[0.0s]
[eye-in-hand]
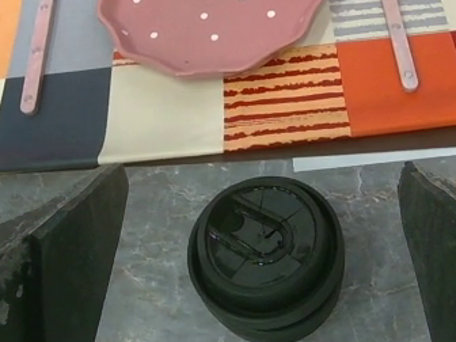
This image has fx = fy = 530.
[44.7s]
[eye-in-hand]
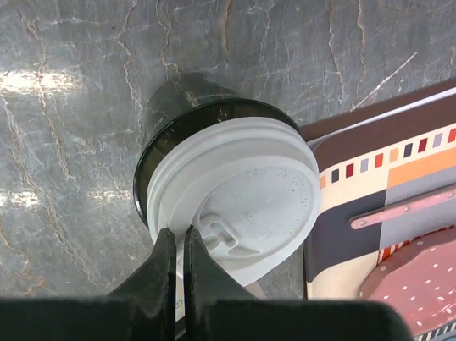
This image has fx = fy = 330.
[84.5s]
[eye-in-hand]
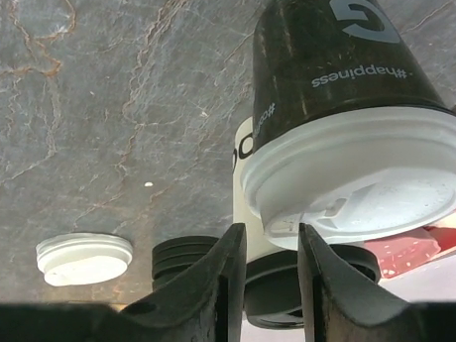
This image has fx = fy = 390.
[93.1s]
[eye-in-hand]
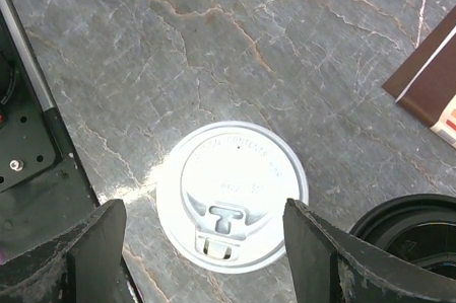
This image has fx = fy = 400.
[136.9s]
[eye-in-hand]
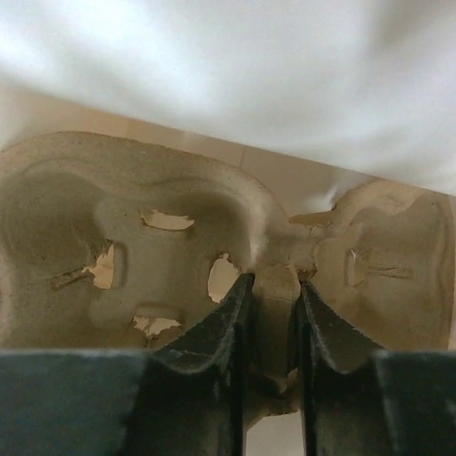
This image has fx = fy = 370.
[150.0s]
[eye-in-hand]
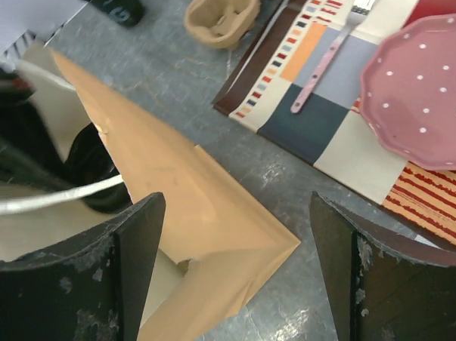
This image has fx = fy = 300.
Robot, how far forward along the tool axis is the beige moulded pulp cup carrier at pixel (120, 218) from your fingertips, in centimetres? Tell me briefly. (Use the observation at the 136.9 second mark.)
About 1.5 cm, forward only.
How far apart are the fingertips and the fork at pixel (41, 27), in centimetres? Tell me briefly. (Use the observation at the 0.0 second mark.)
37.3 cm, roughly.
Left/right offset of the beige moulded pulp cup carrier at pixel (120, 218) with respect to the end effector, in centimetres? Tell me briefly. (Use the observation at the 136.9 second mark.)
About 6.0 cm left, I think.
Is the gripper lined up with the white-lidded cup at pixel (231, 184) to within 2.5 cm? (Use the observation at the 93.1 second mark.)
No
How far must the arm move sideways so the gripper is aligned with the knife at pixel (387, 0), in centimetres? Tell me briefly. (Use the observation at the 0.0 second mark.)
10.1 cm right or so.
